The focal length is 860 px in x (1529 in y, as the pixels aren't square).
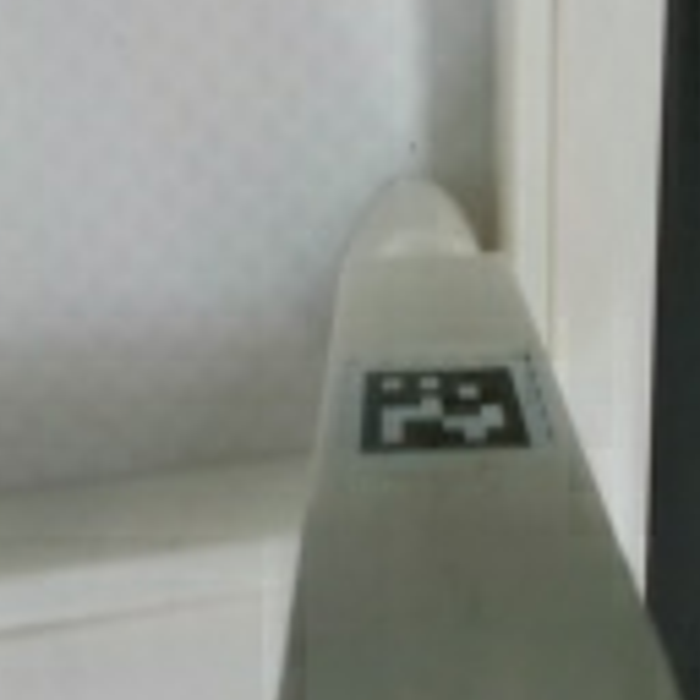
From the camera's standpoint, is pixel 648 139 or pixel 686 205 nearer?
pixel 648 139

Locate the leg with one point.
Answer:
(467, 615)

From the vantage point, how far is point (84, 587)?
0.180 meters

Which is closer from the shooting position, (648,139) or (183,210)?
(648,139)

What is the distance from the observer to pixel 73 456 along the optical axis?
0.203m

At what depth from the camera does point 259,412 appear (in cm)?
20.2

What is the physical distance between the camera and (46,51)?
18.7 cm

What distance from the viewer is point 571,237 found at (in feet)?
0.555

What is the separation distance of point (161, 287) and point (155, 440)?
21 millimetres

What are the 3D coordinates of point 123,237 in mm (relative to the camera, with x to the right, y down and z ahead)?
(-50, -14, 194)

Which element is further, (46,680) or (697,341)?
(697,341)

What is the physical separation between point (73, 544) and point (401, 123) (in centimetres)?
8.7

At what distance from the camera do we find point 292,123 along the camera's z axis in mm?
191

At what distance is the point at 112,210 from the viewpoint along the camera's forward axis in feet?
0.633

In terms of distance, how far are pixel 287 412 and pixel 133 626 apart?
0.044 meters

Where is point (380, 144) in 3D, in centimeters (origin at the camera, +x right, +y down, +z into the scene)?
(0.7, -2.6, 19.2)

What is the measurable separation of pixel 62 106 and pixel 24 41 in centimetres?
1.0

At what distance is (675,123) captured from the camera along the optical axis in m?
0.194
